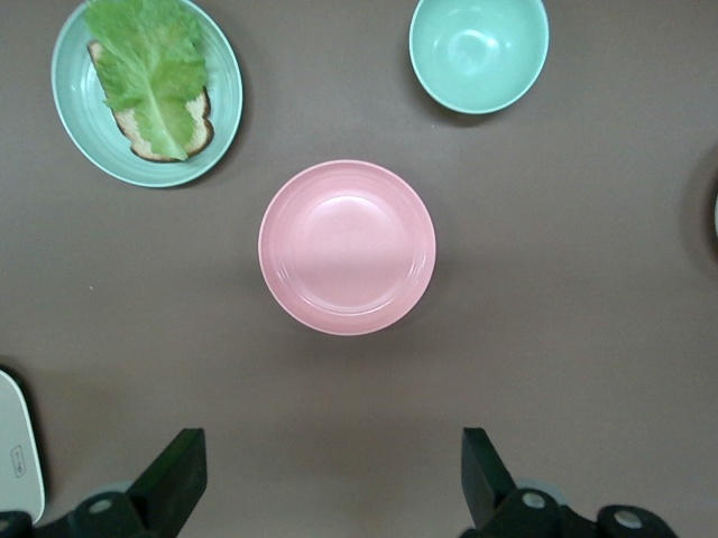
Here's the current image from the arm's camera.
Input: Along the viewing direction, how far away is point (x=664, y=327)?
Output: 525 mm
Input: Tell me which of point (x=466, y=444) and the pink plate @ (x=349, y=248) is more distant from the lens.
Output: The pink plate @ (x=349, y=248)
Input: What's the as-the-crow-flies distance from point (x=664, y=327) to the pink plate @ (x=349, y=248)?
Output: 395 mm
Input: what depth is point (x=643, y=221) at
Output: 501 mm
Input: At what distance from the camera does point (x=10, y=290) appear?
Output: 525 mm
